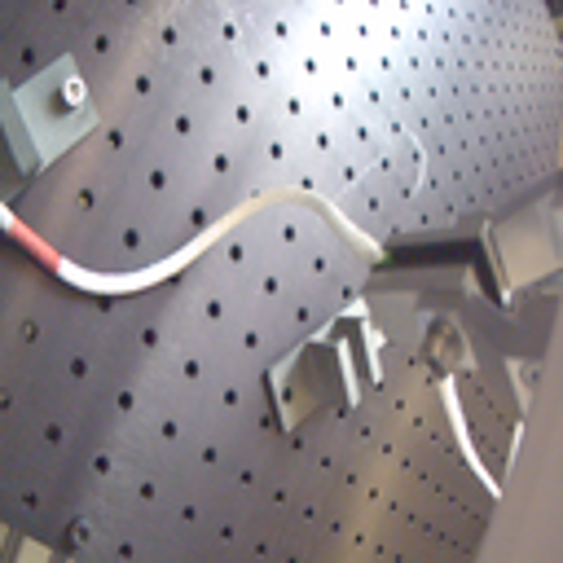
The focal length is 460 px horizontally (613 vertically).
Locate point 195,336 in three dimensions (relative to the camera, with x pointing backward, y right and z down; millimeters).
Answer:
(-220, -43, 19)

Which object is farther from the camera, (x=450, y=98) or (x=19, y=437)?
(x=450, y=98)

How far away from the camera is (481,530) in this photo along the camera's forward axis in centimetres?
38.6

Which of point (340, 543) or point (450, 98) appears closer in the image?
point (340, 543)

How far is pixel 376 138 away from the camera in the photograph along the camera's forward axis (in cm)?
29.4

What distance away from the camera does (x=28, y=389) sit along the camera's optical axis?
6.78 inches

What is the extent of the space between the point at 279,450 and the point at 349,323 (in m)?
0.066

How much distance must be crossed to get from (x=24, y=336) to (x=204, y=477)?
3.99 inches

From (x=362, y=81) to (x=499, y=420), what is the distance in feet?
0.896

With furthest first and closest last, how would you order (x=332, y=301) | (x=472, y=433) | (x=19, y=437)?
(x=472, y=433) > (x=332, y=301) > (x=19, y=437)

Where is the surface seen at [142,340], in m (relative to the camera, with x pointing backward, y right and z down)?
(-0.205, -0.065, 0.019)

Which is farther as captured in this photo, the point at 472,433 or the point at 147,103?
the point at 472,433

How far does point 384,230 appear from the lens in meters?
0.298

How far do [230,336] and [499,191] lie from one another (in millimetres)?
291

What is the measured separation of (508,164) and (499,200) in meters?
0.036

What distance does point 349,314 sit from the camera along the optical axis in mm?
275

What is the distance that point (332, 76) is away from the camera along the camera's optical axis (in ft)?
0.888

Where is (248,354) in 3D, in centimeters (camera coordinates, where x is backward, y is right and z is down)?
(-23.7, -1.9, 2.7)

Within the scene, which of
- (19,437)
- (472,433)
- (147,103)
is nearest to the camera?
(19,437)

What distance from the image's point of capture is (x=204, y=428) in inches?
8.74

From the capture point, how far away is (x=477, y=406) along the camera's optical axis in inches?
14.69

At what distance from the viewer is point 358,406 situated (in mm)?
285

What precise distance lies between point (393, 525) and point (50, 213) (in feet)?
0.878
